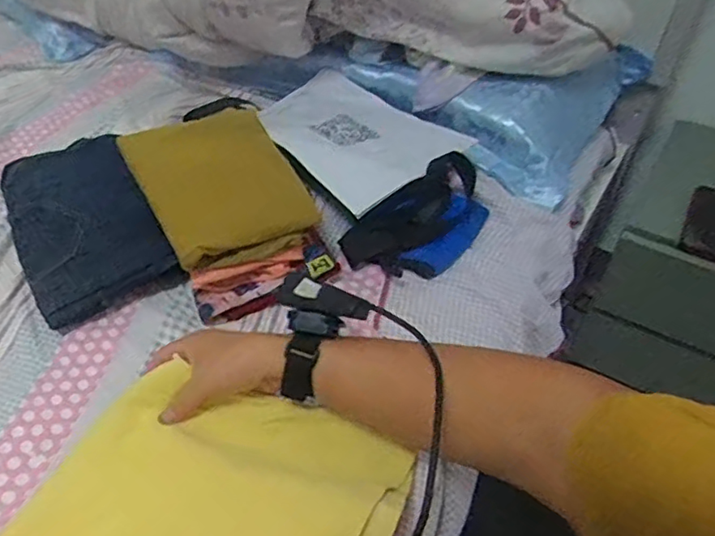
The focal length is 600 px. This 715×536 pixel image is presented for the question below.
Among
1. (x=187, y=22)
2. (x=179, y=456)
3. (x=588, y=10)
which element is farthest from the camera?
(x=187, y=22)

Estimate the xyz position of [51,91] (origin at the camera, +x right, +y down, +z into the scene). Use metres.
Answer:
(-0.465, -0.268, 0.908)

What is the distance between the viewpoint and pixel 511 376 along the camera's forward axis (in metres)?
0.409

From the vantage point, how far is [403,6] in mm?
724

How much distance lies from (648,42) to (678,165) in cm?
22.0

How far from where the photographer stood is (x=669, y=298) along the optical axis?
0.797 metres

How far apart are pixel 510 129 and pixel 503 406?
0.438 metres

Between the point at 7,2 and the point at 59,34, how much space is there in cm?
16.1

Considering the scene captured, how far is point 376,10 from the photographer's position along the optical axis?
74.8cm

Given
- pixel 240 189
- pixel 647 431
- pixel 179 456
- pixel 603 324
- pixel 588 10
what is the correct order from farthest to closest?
pixel 603 324
pixel 588 10
pixel 240 189
pixel 179 456
pixel 647 431

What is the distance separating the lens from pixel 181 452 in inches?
18.27

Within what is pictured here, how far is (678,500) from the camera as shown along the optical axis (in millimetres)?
301

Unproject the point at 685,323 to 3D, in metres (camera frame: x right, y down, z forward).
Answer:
(0.442, 0.075, 0.805)

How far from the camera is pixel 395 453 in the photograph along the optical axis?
0.495 metres

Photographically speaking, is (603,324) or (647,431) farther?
(603,324)

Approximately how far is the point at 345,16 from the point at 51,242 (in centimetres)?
45.3

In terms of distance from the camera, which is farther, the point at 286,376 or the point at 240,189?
the point at 240,189

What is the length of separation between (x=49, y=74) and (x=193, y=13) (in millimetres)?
328

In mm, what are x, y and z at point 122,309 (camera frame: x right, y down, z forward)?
(-241, 43, 613)

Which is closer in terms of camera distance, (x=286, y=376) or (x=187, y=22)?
(x=286, y=376)

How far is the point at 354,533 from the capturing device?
416mm

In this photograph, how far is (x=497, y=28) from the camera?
0.717 m

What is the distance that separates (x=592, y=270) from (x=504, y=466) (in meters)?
0.790
